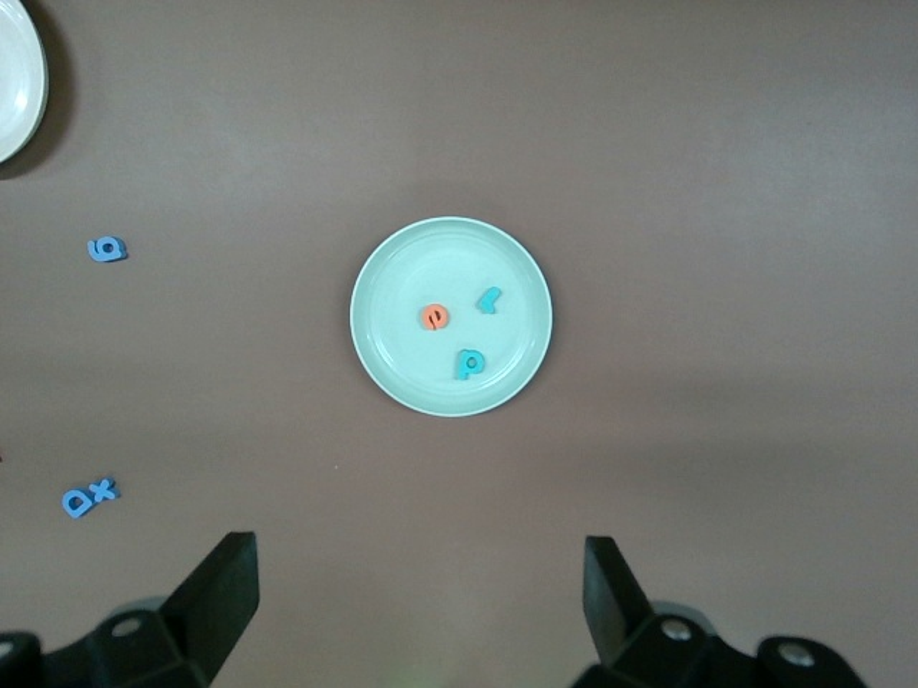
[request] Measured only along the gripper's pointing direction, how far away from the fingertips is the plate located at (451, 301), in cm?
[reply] Still 40.9 cm.
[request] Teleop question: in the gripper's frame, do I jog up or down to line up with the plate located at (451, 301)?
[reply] The gripper should go up.
